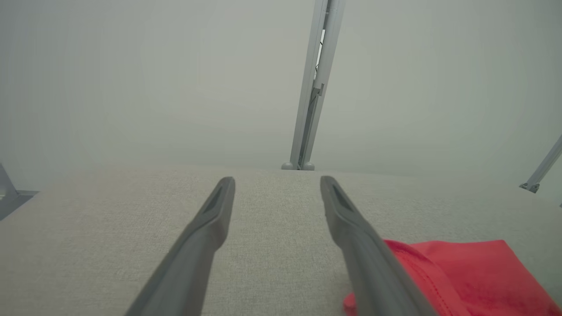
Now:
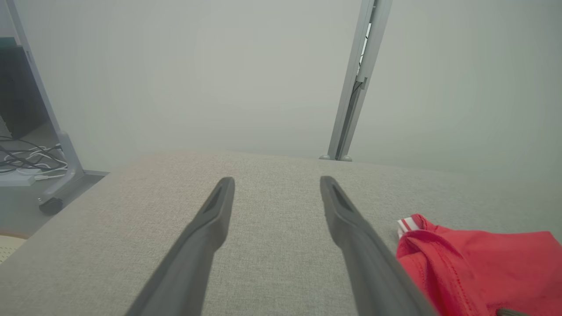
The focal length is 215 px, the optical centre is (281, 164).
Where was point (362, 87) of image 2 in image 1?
[320, 94]
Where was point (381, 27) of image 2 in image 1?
[335, 33]
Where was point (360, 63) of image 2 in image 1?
[316, 69]
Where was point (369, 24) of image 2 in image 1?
[323, 30]
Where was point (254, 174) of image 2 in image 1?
[199, 192]
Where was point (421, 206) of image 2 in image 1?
[376, 217]
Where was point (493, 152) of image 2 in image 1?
[445, 153]
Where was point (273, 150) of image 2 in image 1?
[233, 159]
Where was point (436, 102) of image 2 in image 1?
[391, 107]
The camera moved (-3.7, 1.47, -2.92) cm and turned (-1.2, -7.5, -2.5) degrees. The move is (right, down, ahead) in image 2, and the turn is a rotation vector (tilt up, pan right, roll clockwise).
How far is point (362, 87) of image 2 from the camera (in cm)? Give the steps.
In image 1: (320, 94)
Lens distortion: small
Corrected for the turn = (320, 94) rotated by (1.2, 7.5, 2.5) degrees = (354, 89)
Parallax in x = 354 - 362 = -8 px, too small to triangulate
Depth: about 66.2 cm
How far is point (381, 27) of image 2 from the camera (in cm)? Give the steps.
In image 1: (335, 33)
Lens distortion: small
Corrected for the turn = (335, 33) rotated by (1.2, 7.5, 2.5) degrees = (373, 24)
Parallax in x = 373 - 381 = -8 px, too small to triangulate
Depth: about 57.6 cm
